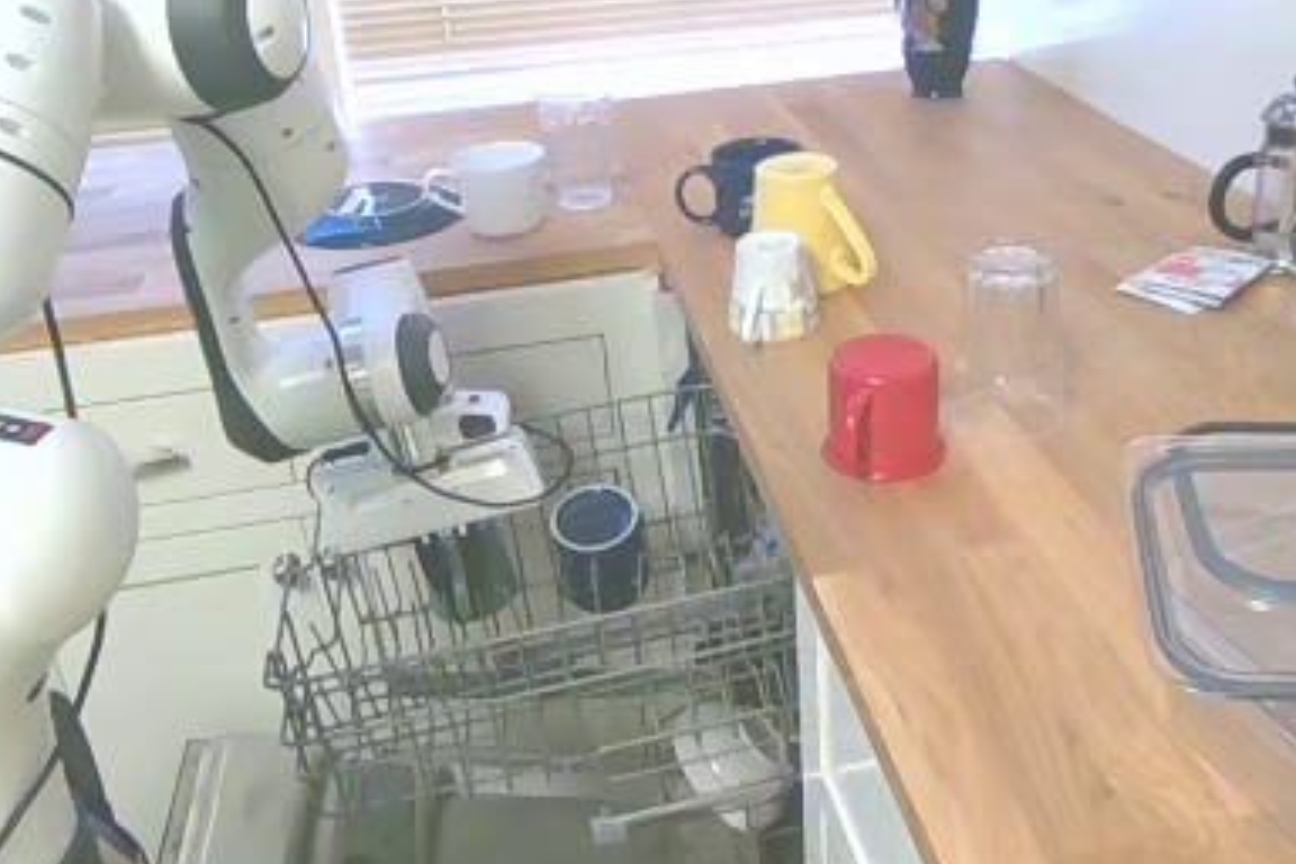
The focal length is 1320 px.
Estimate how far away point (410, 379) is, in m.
1.051
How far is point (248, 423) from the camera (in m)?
1.033
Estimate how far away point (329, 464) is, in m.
1.190
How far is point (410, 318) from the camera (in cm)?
107.5
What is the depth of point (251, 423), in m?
1.034
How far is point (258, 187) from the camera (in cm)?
89.1
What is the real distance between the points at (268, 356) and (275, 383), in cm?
2.5
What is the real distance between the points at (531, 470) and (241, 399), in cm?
27.4
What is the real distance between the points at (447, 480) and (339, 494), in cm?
9.6
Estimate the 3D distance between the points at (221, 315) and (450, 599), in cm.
38.4
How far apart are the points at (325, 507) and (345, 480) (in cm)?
3.1
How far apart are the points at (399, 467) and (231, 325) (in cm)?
24.5
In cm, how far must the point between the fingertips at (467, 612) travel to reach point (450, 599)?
2.7
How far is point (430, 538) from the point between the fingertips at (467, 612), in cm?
8.7
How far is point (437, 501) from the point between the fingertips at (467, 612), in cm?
12.3
